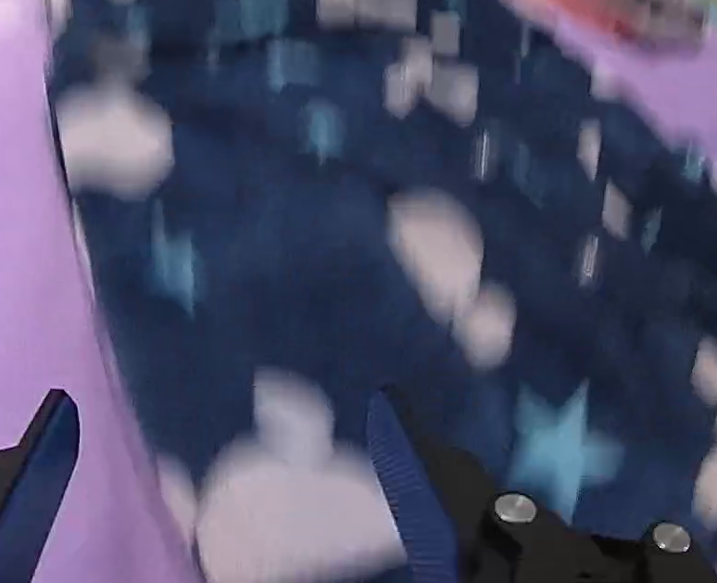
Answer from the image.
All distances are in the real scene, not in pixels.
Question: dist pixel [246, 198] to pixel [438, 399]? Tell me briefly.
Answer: They're about 0.128 m apart.

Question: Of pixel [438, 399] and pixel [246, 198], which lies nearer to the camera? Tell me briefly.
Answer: Pixel [438, 399].

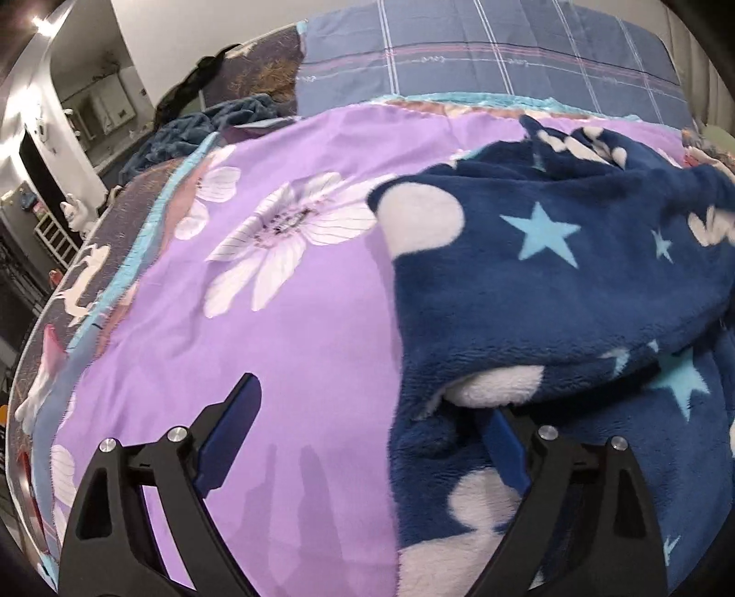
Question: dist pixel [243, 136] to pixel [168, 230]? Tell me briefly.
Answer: They're about 0.240 m apart.

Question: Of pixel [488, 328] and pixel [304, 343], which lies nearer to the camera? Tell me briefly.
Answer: Pixel [488, 328].

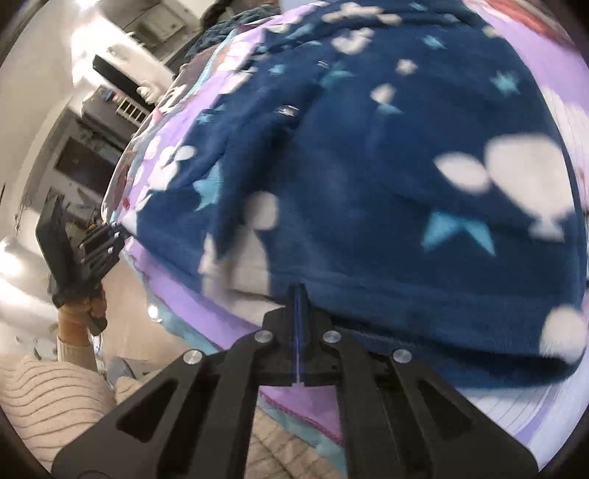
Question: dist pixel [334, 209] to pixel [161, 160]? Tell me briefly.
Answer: They're about 0.501 m apart.

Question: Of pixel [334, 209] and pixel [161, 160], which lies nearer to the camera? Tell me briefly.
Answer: Pixel [334, 209].

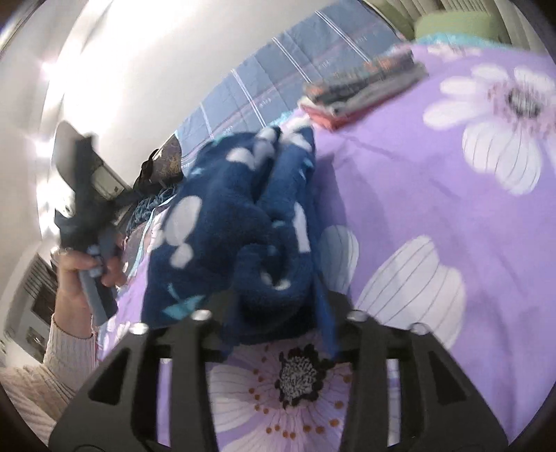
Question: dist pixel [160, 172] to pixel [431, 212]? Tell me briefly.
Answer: They're about 1.694 m apart.

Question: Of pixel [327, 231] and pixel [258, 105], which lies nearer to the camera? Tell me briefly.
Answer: Pixel [327, 231].

